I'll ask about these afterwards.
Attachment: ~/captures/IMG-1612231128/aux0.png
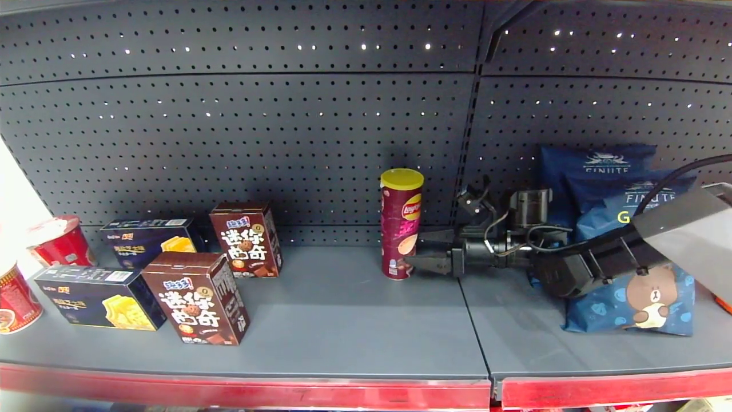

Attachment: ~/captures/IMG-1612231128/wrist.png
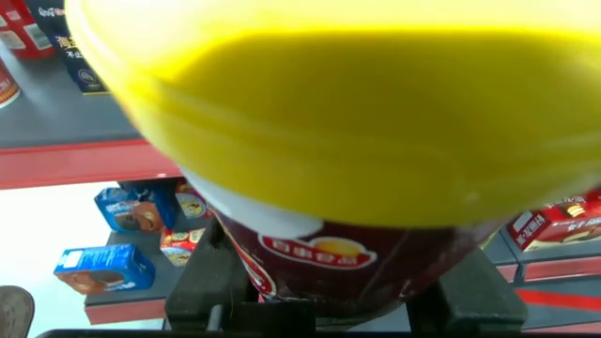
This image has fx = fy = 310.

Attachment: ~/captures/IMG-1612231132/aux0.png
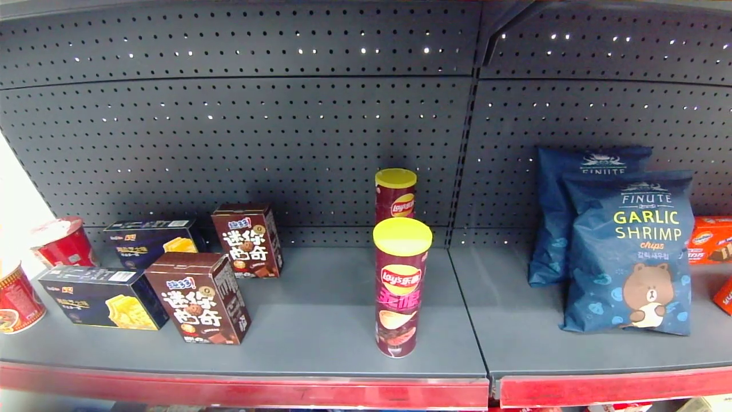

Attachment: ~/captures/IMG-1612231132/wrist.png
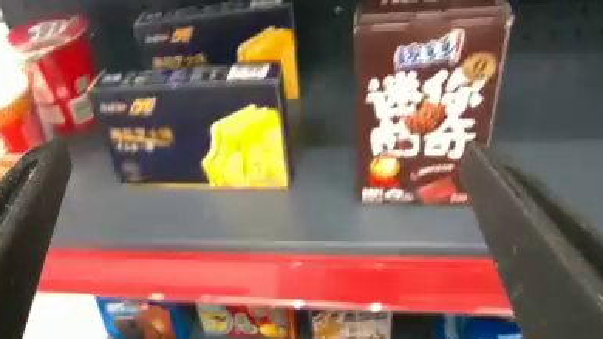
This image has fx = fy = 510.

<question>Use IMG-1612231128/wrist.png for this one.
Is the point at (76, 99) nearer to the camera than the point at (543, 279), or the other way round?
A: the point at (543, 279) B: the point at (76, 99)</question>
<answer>B: the point at (76, 99)</answer>
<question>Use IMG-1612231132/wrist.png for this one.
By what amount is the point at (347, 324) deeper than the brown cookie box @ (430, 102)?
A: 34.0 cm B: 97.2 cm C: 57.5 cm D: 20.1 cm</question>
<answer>A: 34.0 cm</answer>
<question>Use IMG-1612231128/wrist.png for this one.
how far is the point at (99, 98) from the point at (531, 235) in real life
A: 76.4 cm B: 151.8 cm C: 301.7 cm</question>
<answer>A: 76.4 cm</answer>
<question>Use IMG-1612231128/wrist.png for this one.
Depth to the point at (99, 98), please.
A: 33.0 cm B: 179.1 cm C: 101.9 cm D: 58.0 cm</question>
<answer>A: 33.0 cm</answer>
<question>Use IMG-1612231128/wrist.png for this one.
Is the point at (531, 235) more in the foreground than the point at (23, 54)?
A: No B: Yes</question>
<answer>A: No</answer>
